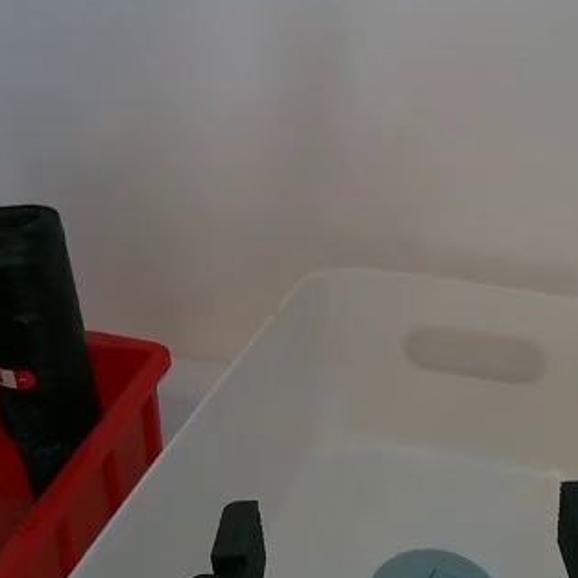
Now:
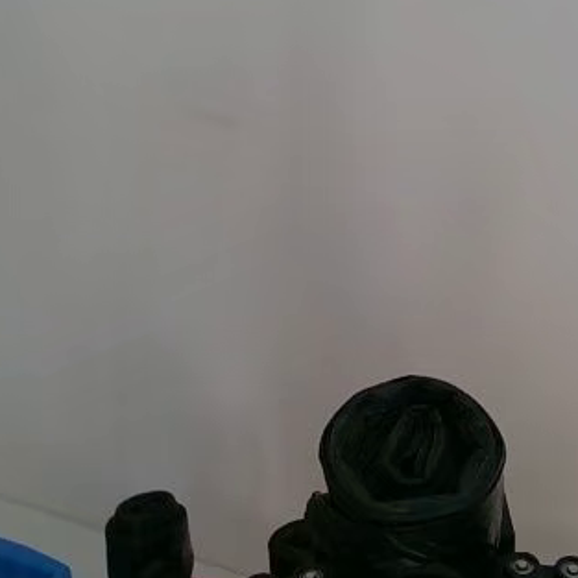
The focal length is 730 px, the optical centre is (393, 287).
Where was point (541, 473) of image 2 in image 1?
[277, 175]
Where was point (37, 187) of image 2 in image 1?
out of view
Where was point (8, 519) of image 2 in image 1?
out of view
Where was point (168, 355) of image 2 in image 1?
out of view
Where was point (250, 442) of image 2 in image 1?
out of view
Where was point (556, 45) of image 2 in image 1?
out of view
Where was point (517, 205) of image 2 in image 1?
out of view
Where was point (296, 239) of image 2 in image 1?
out of view
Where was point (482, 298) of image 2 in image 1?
out of view
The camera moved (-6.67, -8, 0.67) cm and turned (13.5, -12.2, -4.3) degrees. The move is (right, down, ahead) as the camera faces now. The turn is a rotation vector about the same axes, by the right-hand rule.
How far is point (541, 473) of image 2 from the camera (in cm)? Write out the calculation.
Same point in image 1: (277, 175)
Lens distortion: small
Corrected for the turn = (277, 175) rotated by (-13.5, 12.2, 4.3) degrees = (436, 346)
Parallax in y = 346 - 473 = -127 px
Pixels from centre = 346 - 287 = 59 px
Depth = (focal length · move down - pixels from centre · move ahead) / parallax = (730 · (-8) - 59 · 0.67) / (-127) = (-5840 - 39.53) / (-127) = -5879.53 / (-127) = 46.3 cm
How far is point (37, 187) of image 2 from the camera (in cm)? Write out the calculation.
Same point in image 1: out of view, so can't triangulate
Estimated depth ≈ 56.1 cm
